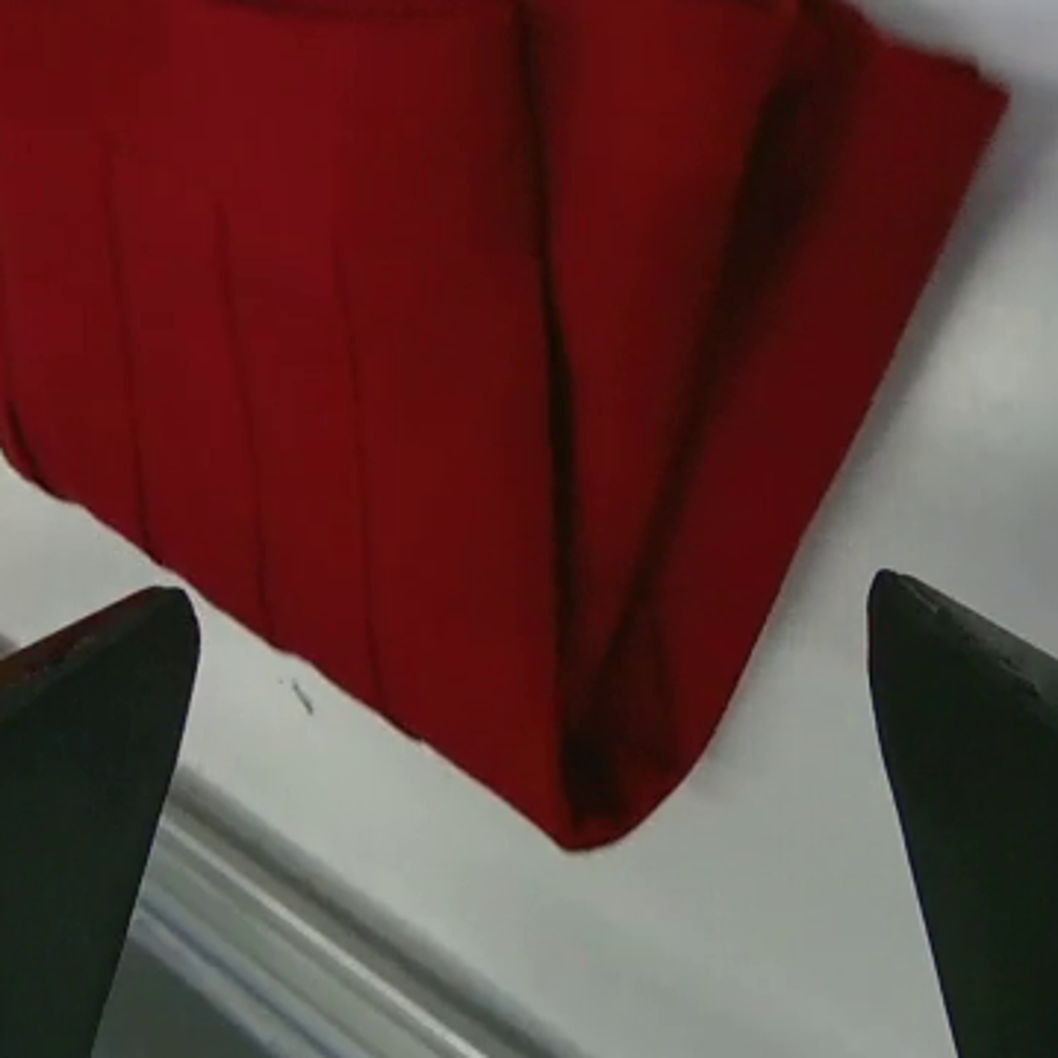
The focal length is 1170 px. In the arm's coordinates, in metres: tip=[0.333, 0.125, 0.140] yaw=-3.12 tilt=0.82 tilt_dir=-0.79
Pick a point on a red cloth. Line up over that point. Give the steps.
Red cloth: at (611, 195)
Spot straight below the gripper: (860, 417)
Offset right in the image ≈ -0.037 m
Offset up in the image ≈ 0.043 m
Image right, in the arm's axes = (cos(yaw), sin(yaw)) = (cos(-3.12), sin(-3.12)) = (-1.000, -0.022)
Image up, in the arm's axes = (-sin(yaw), cos(yaw)) = (0.022, -1.000)
Move = offset right × image right + offset up × image up = -0.037 × (-1.000, -0.022) + 0.043 × (0.022, -1.000) = (0.038, -0.042) m
Target = tip + move = (0.333, 0.125) + (0.038, -0.042) = (0.371, 0.083) m
Distance to move = √(0.038² + (-0.042)²) = 0.057 m
Lined up before the move (within 0.02 m)? 0.057 ≥ 0.02, so no
